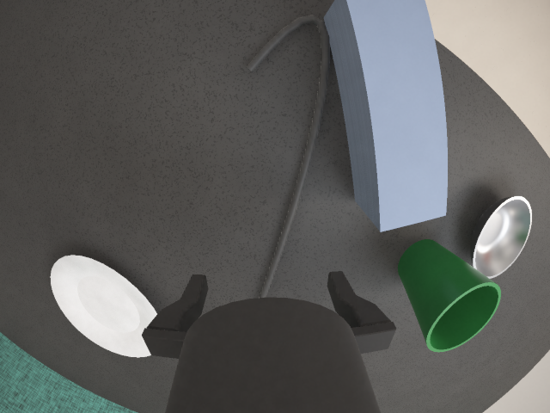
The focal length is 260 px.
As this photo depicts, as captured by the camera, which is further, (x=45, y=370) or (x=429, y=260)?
(x=45, y=370)

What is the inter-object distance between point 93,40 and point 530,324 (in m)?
0.775

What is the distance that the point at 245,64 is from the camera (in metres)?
0.162

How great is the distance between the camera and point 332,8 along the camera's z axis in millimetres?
126

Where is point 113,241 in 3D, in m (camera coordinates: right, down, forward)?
(-0.151, 0.033, 0.212)

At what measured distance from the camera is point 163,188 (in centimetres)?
19.5

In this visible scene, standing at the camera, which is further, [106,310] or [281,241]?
[106,310]

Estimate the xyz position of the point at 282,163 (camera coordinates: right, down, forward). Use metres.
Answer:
(0.005, -0.032, 0.189)

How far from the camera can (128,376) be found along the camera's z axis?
303mm

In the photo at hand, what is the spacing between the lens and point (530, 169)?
0.189 meters

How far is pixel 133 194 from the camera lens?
0.196 meters

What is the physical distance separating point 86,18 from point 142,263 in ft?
0.752

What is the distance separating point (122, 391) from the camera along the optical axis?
0.327 meters

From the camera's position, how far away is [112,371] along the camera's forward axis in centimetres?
30.1

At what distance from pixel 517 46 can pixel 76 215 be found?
162.3 cm

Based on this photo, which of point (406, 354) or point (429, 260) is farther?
point (406, 354)

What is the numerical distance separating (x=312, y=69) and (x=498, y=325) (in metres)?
0.461
